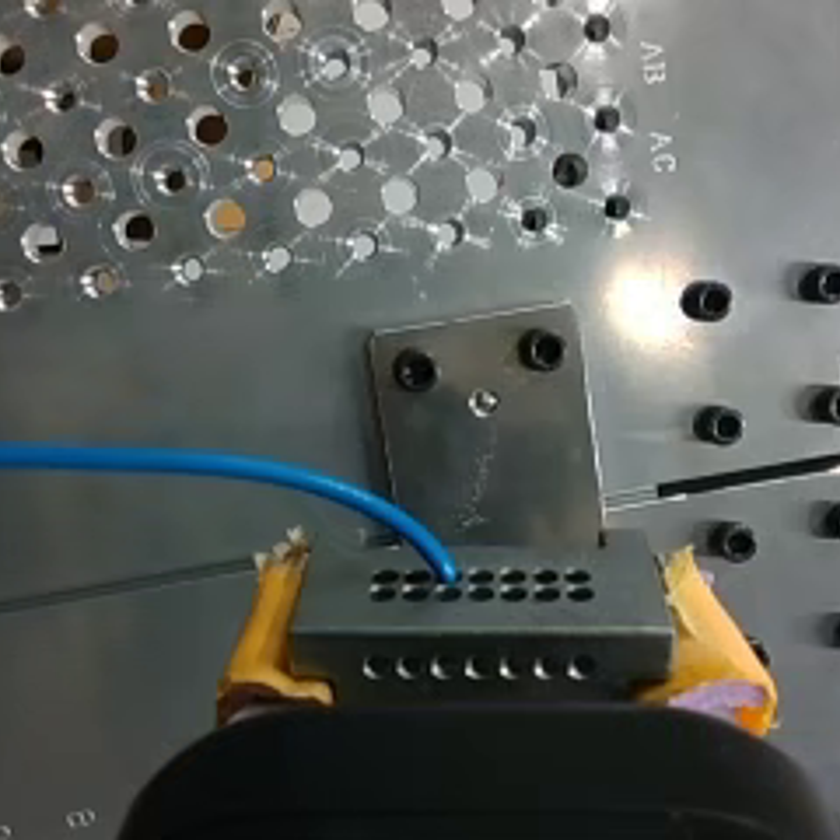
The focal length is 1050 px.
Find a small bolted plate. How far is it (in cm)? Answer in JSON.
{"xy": [488, 435], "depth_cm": 24.7}
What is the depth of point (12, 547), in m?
0.244
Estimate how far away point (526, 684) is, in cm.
11.1
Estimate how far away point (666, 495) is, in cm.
26.2
